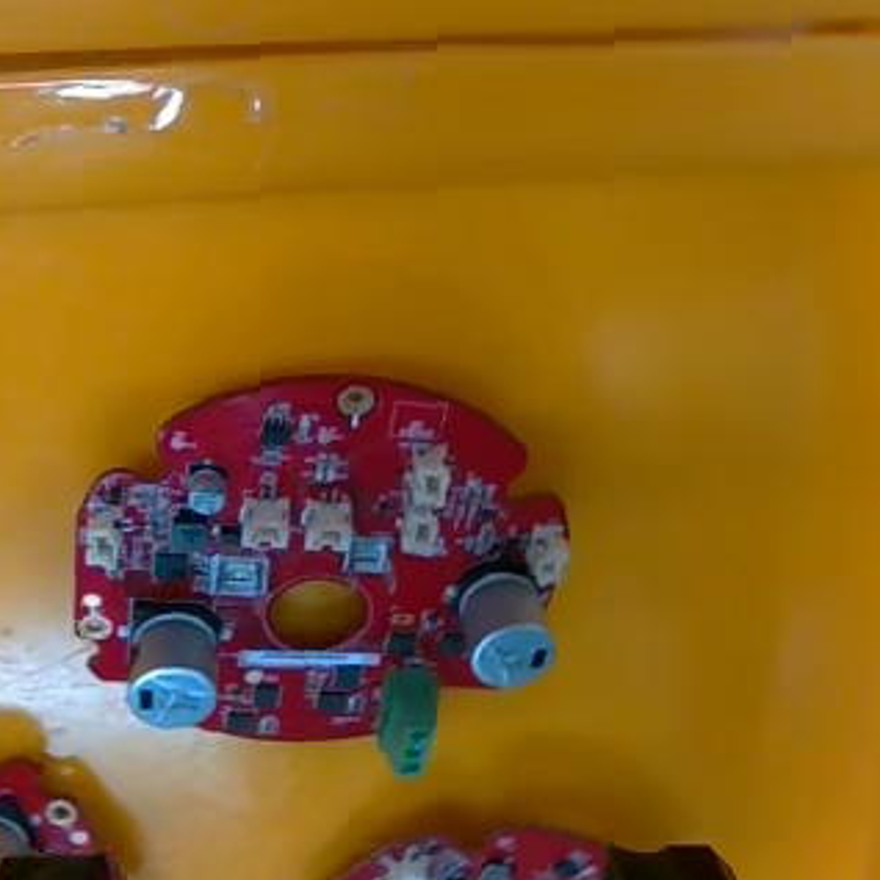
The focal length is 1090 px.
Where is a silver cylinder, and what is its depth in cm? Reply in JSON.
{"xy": [505, 629], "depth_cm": 19.8}
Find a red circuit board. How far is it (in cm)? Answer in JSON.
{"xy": [399, 499], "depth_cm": 19.8}
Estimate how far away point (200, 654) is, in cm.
19.9
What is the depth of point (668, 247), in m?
0.199
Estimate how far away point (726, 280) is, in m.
0.203
